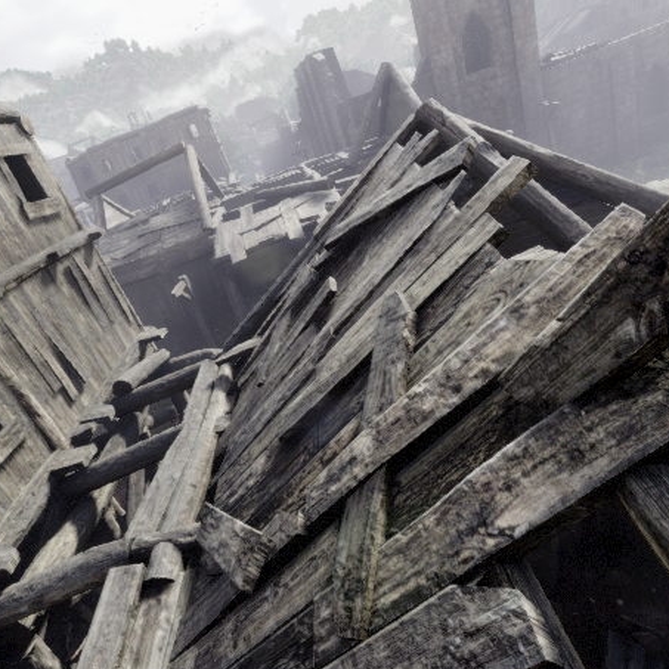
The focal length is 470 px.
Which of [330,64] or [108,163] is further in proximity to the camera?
[108,163]

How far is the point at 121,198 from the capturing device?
38.3 m

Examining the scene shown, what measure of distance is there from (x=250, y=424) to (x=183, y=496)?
118 cm

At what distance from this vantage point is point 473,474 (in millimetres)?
2244

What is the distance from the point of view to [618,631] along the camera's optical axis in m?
7.61

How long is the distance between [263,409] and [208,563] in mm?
1786

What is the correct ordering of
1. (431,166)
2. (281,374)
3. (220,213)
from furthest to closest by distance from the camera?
(220,213) > (281,374) > (431,166)

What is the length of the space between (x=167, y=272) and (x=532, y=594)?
58.4 feet

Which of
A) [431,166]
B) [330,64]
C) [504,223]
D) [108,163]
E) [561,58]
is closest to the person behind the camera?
[431,166]

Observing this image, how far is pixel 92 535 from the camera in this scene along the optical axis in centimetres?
775

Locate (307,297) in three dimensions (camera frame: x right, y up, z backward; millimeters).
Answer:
(-408, 527, -6719)

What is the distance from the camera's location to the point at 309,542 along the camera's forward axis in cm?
317

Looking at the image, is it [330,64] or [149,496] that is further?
[330,64]

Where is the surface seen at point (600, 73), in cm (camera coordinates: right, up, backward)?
(1501, 1496, -2855)

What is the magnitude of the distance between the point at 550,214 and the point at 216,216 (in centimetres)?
1566

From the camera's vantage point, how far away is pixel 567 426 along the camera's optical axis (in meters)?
2.00

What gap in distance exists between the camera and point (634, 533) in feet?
32.0

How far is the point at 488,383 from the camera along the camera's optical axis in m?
2.54

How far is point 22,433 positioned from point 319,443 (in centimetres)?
557

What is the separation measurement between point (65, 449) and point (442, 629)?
7614mm

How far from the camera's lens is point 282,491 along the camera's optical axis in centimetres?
394

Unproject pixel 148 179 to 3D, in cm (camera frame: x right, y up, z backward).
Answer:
(-1417, 1173, -3442)

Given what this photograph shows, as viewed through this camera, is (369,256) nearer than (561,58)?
Yes
